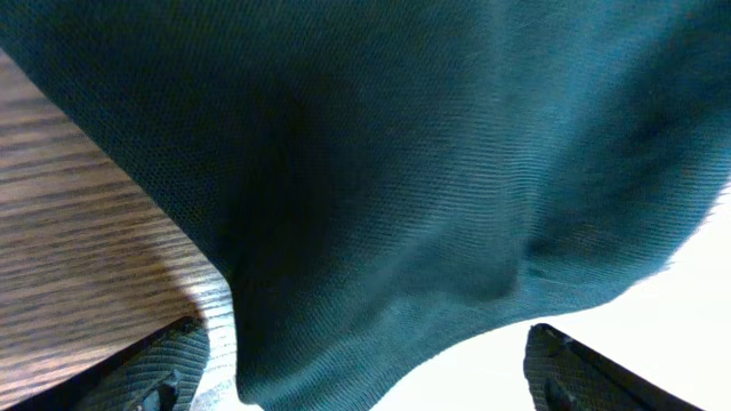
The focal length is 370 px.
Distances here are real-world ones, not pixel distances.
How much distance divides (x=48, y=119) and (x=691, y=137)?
15.4 cm

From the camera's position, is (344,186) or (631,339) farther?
(631,339)

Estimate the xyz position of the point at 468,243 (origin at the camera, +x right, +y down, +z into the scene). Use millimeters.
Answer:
(28, 10, 100)

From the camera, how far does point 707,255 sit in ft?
0.449

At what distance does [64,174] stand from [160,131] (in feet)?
0.073

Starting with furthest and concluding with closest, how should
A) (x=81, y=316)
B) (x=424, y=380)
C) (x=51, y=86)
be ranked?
(x=424, y=380) → (x=81, y=316) → (x=51, y=86)

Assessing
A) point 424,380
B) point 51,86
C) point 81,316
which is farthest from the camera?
point 424,380

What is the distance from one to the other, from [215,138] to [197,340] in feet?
0.164

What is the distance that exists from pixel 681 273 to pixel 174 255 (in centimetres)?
17.1

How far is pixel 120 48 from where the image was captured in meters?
0.067

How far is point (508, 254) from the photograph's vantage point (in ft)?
0.353

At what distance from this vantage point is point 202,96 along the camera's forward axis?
7.4 centimetres

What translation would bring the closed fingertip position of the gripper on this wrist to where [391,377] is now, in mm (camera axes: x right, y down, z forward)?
(8, 17, 14)

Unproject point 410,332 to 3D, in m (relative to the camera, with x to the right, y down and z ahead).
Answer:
(0.013, 0.036, 0.107)

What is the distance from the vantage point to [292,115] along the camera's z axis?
0.264 ft

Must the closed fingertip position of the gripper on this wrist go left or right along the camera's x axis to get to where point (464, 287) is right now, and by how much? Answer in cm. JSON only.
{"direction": "right", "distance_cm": 2.9}

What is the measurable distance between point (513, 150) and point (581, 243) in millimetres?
41

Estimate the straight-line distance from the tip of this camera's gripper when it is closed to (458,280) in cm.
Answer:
3.1

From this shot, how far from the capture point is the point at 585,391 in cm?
7.2

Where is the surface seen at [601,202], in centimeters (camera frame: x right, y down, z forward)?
(7.0, -0.1, 11.0)

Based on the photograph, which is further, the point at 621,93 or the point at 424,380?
the point at 424,380

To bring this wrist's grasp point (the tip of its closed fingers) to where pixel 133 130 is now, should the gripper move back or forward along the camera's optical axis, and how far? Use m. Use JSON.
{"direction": "back", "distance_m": 0.023}

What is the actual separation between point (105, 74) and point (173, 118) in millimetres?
13

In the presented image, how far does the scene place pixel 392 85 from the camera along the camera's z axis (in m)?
0.080

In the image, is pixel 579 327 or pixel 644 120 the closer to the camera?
pixel 644 120

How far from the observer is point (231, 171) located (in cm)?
8.3

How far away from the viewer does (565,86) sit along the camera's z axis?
0.094m
